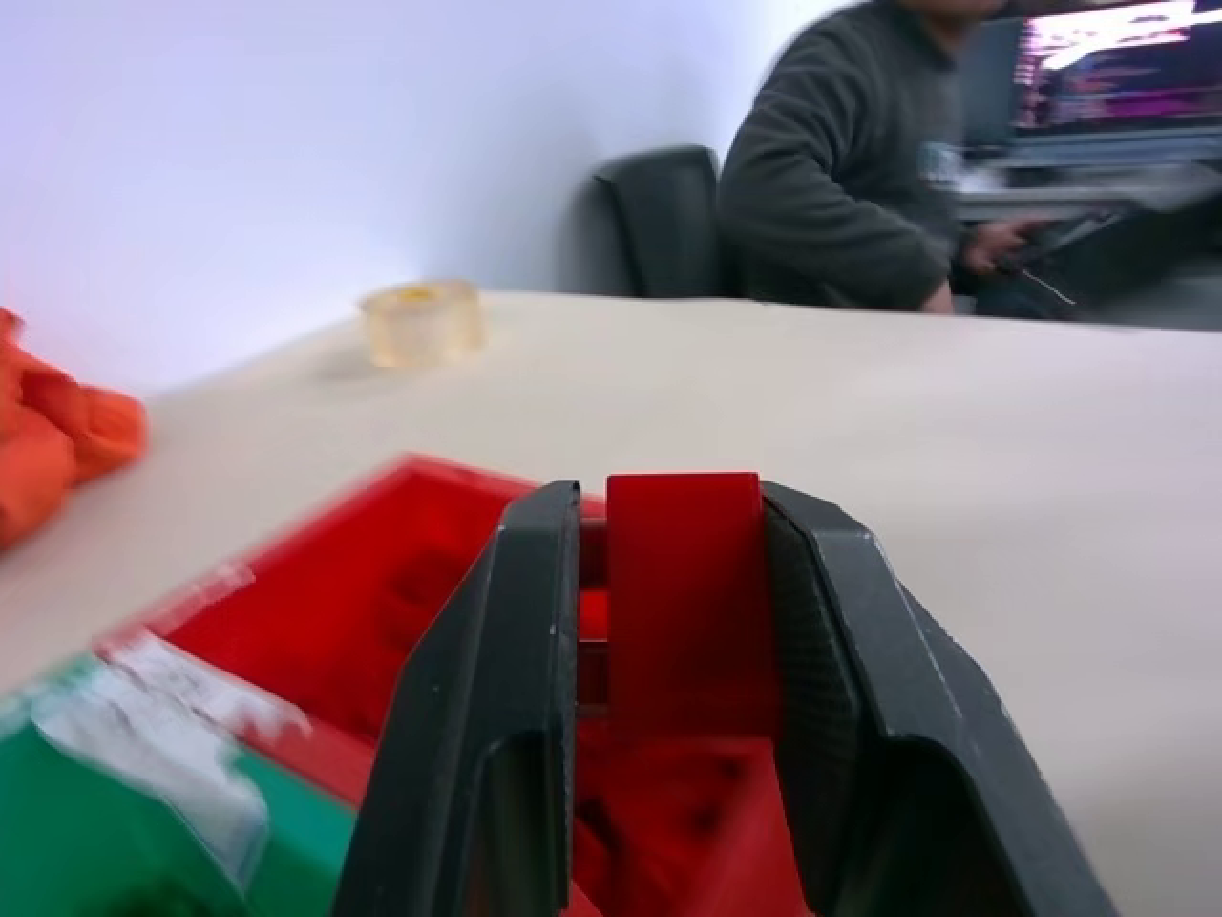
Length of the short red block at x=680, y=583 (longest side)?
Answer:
3.0 cm.
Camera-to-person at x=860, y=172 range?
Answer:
93.5 cm.
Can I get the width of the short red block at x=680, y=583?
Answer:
1.8 cm.
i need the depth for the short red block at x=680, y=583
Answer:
8.7 cm.
